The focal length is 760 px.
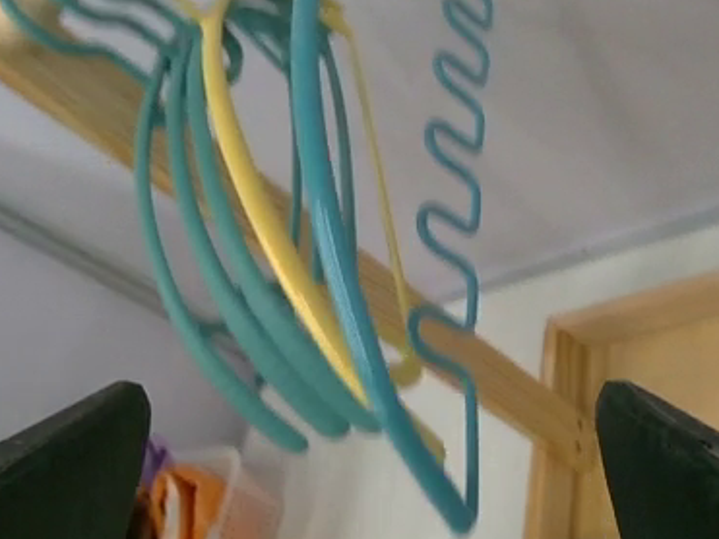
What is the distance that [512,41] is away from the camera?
2.023 ft

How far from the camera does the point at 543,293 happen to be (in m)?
0.825

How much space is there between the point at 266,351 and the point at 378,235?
60.9 centimetres

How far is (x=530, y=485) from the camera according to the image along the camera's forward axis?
0.638 m

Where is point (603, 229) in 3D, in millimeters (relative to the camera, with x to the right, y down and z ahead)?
(257, -41, 789)

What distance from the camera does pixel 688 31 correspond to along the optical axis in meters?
0.567

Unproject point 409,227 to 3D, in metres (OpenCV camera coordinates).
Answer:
(0.058, -0.047, 0.871)

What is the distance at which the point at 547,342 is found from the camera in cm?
70.5

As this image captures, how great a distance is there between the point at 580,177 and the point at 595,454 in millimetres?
263

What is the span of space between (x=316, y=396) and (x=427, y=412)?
1.937ft

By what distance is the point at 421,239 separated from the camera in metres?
0.840

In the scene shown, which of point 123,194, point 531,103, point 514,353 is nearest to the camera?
point 531,103

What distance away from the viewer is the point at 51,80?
0.409 m

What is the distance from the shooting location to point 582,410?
686mm

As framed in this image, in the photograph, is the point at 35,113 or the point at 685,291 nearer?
the point at 685,291

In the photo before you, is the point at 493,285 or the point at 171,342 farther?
the point at 171,342

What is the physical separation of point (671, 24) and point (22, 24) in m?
0.446

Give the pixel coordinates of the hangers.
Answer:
[332, 227]
